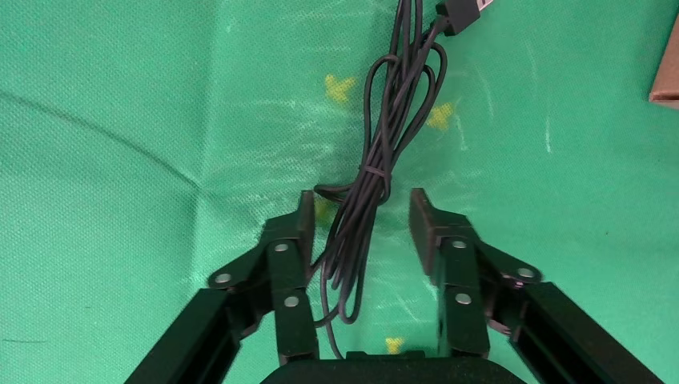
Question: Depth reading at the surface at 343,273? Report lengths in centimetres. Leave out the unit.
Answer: 17.7

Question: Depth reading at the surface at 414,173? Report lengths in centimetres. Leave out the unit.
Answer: 17.8

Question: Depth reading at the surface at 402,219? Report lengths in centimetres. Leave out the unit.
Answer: 18.7

